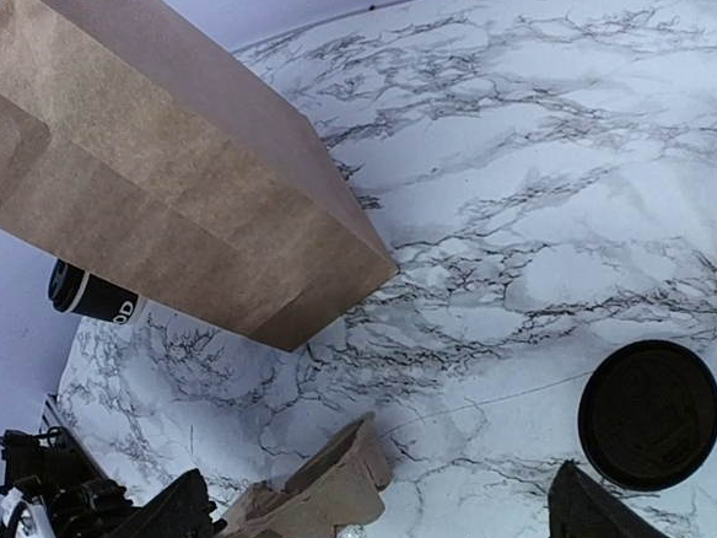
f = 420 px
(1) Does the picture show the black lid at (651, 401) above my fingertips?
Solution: Yes.
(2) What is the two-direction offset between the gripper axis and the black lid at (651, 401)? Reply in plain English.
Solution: Go 151 millimetres right and 55 millimetres down.
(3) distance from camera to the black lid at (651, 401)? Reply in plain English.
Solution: Depth: 193 millimetres.
